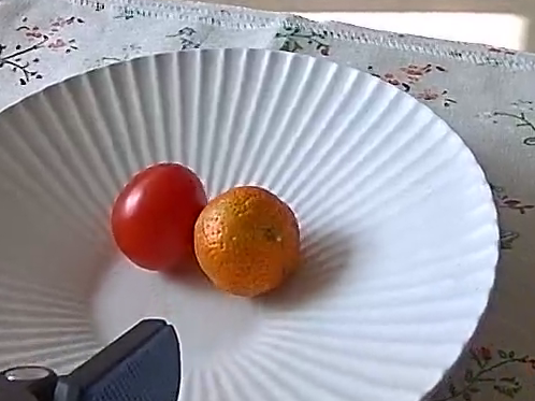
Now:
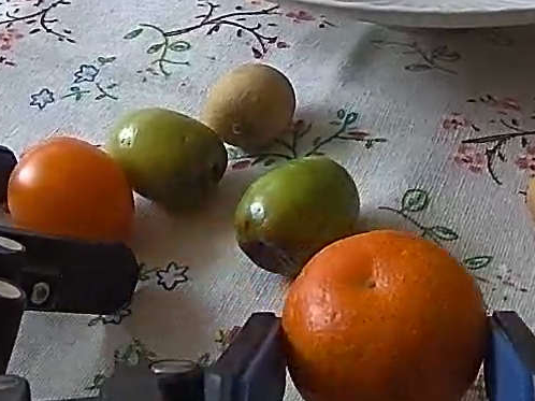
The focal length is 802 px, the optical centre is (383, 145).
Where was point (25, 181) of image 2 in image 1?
out of view
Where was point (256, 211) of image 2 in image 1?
out of view
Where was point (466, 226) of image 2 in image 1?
out of view
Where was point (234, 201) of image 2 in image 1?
out of view
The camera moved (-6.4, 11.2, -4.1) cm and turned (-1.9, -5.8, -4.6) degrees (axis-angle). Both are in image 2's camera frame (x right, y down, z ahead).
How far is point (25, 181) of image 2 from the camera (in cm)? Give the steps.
Same point in image 1: out of view, so can't triangulate
Estimated depth ~ 19.5 cm
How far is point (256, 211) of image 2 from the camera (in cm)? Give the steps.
Same point in image 1: out of view, so can't triangulate
Estimated depth ~ 19.0 cm
